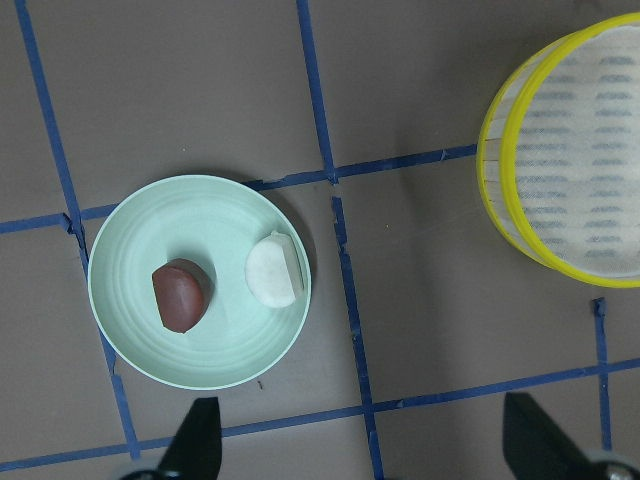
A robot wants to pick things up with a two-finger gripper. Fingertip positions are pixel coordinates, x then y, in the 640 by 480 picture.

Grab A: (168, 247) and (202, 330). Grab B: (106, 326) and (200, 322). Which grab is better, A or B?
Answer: A

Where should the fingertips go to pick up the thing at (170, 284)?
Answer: [[153, 303], [221, 274]]

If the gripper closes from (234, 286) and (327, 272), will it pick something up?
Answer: Yes

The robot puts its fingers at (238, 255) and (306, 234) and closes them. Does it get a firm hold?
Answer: Yes

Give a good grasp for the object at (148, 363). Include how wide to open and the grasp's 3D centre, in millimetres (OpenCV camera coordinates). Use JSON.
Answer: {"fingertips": [[235, 281], [306, 220]], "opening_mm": 87, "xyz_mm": [-48, 9, 427]}

